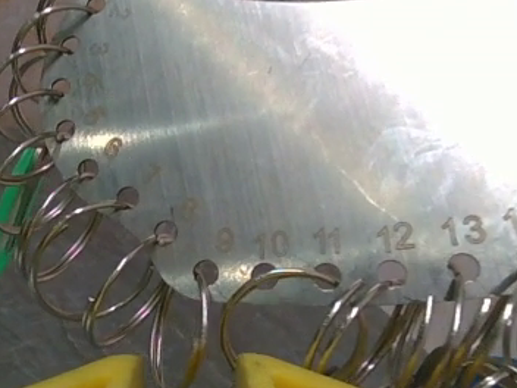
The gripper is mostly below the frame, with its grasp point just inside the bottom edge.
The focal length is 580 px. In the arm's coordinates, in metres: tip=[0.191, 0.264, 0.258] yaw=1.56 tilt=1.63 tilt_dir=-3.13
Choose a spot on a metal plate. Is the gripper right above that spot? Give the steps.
Metal plate: pixel (414, 130)
Spot straight below the gripper: (193, 381)
Offset right in the image ≈ 0.017 m
Offset up in the image ≈ 0.012 m
Image right, in the arm's axes = (cos(yaw), sin(yaw)) = (cos(1.56), sin(1.56)) = (0.011, 1.000)
Image up, in the arm's axes = (-sin(yaw), cos(yaw)) = (-1.000, 0.011)
Move = offset right × image right + offset up × image up = 0.017 × (0.011, 1.000) + 0.012 × (-1.000, 0.011) = (-0.012, 0.017) m
Target = tip + move = (0.191, 0.264) + (-0.012, 0.017) = (0.179, 0.281) m
Distance to move = √((-0.012)² + 0.017²) = 0.021 m
Lined up (within 0.02 m)? 0.021 ≥ 0.02, so no
